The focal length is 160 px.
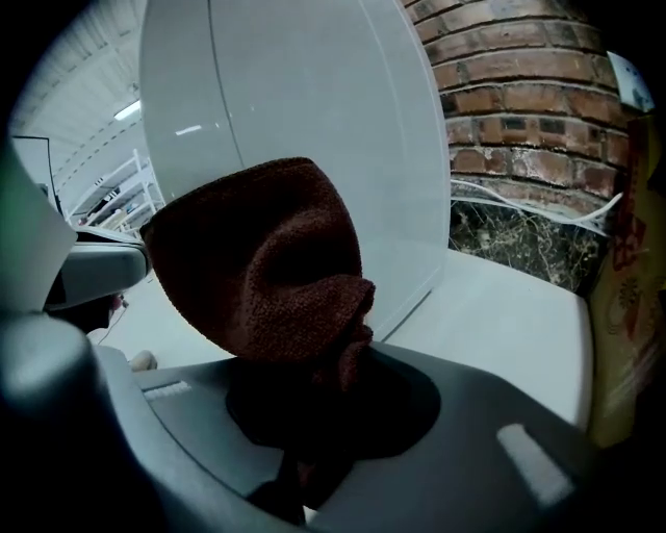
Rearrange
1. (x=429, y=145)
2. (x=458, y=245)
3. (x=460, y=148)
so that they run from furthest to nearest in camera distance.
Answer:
1. (x=458, y=245)
2. (x=460, y=148)
3. (x=429, y=145)

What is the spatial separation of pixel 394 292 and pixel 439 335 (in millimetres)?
99

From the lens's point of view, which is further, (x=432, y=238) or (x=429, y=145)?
(x=432, y=238)

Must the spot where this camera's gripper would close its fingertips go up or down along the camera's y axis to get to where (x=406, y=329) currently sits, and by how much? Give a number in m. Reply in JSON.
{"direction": "down", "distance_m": 0.043}

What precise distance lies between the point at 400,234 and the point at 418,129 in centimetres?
11.4

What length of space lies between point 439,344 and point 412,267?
0.366 ft

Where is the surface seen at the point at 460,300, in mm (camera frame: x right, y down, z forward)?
(204, 61, 214)

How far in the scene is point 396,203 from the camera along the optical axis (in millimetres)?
133

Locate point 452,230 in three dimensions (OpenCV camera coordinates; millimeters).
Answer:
(269, -75, 310)

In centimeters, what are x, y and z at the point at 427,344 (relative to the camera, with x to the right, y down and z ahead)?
(12.2, 10.8, 17.8)

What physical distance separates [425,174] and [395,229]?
0.075 metres

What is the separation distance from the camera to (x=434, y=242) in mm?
193

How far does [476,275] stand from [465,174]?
207 millimetres

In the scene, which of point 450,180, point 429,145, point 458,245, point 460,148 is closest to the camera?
point 429,145

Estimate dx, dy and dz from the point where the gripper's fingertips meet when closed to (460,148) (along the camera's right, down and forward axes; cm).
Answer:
(25.9, -28.4, 11.7)

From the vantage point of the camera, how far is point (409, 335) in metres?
0.196

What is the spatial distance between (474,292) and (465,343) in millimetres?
104

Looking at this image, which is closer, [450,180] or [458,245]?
[450,180]

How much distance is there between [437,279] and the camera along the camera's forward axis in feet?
0.781

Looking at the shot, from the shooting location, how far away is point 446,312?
0.673 ft

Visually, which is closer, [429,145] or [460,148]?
[429,145]

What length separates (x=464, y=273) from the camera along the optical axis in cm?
25.7

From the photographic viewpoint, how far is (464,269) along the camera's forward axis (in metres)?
0.267

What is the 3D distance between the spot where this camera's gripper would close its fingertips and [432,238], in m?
0.178

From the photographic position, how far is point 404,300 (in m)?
0.193

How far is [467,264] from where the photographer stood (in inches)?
10.72
